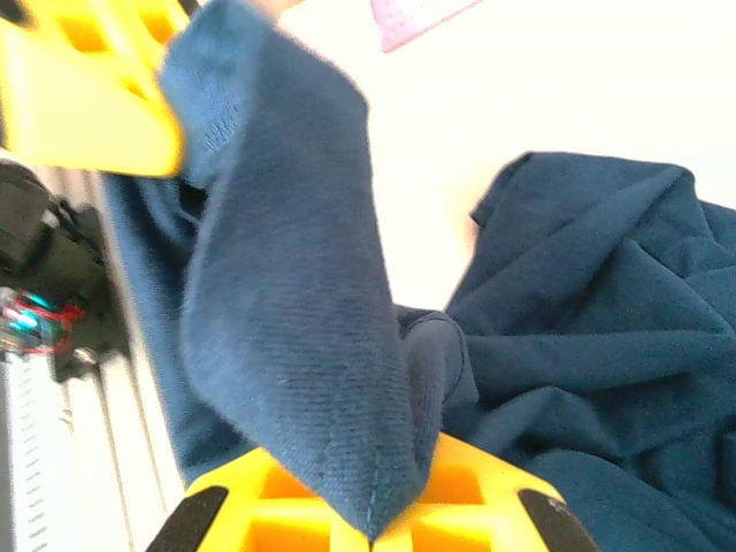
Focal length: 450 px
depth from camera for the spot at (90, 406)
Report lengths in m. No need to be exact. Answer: approximately 0.37 metres
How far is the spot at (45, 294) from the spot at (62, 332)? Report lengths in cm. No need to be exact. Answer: approximately 4 centimetres
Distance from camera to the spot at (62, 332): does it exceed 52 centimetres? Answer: no
